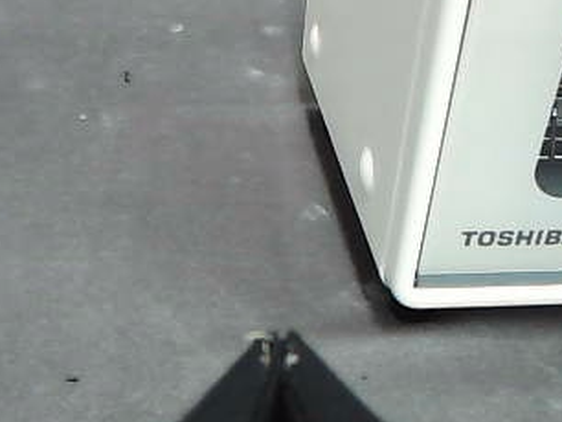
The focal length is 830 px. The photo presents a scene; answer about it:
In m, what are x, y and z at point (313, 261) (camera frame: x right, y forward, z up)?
(0.014, 0.350, -0.021)

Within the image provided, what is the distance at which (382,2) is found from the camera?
291 millimetres

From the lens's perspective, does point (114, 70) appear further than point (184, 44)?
No

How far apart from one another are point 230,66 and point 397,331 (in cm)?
24.4

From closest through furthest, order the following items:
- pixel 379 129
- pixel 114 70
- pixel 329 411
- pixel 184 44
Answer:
pixel 329 411 → pixel 379 129 → pixel 114 70 → pixel 184 44

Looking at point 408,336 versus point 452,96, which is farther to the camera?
point 408,336

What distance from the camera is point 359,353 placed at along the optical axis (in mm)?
306

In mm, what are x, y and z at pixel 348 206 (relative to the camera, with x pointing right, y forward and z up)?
(31, 386, 2)

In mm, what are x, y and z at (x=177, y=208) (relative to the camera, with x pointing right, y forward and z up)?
(-47, 376, 1)

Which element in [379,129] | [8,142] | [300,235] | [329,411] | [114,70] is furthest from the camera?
[114,70]

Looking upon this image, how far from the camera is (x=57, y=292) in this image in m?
0.323

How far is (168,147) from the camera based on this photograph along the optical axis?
42.1 cm

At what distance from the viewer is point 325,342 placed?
0.310 m

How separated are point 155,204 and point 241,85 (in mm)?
135

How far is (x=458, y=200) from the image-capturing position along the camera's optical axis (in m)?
0.272

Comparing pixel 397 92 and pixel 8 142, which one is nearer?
pixel 397 92

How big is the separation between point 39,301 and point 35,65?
0.718ft

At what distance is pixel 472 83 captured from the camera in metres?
0.246

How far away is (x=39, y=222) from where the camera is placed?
0.360 metres

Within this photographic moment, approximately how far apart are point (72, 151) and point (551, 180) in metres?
0.239

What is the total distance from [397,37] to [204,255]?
128mm

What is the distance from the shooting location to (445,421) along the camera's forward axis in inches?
11.09

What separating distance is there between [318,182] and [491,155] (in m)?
0.148
